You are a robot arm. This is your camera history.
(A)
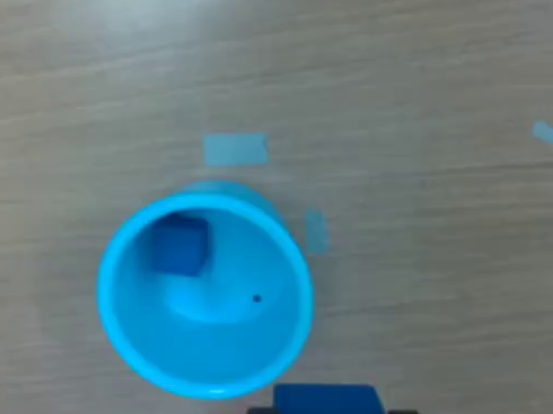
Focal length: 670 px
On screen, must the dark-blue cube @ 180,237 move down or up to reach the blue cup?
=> down
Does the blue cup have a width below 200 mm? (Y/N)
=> Y
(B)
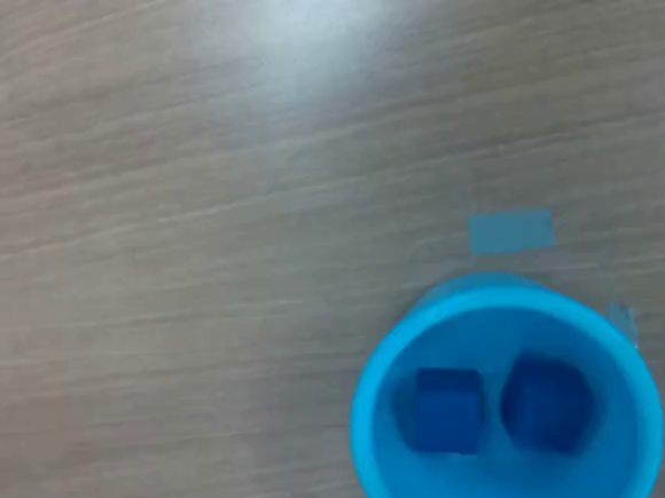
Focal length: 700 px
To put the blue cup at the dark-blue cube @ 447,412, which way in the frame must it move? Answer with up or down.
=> up
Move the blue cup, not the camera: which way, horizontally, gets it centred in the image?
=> left
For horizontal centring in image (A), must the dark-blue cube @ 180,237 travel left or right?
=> right
